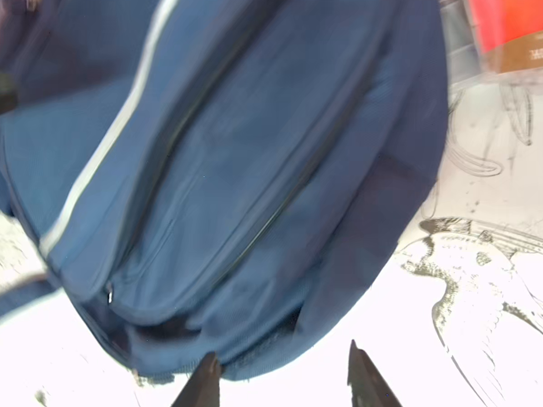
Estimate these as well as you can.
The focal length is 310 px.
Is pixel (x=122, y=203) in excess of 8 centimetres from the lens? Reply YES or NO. YES
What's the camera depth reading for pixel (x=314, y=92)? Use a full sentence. Pixel (x=314, y=92) has a depth from the camera of 12.4 centimetres.
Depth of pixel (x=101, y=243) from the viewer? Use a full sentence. The distance between the lens and pixel (x=101, y=243) is 15.9 centimetres.
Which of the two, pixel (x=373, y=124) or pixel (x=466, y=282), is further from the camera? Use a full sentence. When pixel (x=373, y=124) and pixel (x=466, y=282) are compared by camera distance, the farther is pixel (x=466, y=282).
